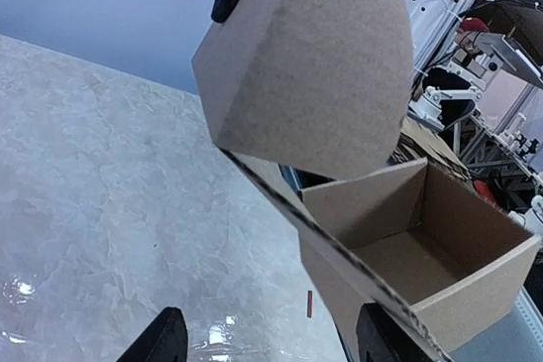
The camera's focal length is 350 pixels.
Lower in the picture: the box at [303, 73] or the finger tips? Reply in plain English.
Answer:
The finger tips are lower in the picture.
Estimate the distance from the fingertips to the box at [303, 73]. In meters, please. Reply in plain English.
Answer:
0.071 m, roughly.
